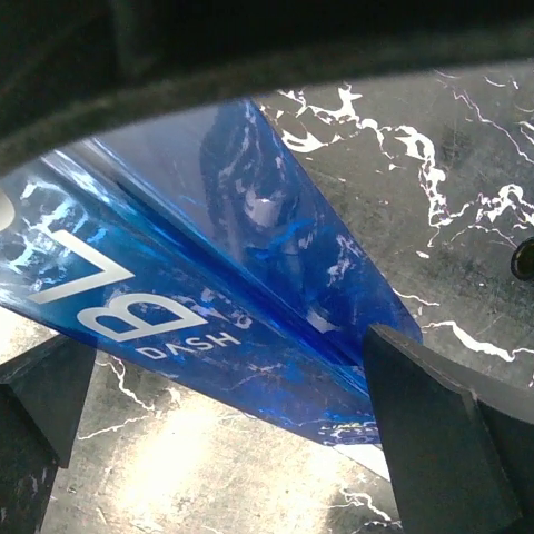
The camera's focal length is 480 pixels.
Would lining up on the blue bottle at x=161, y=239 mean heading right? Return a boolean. False
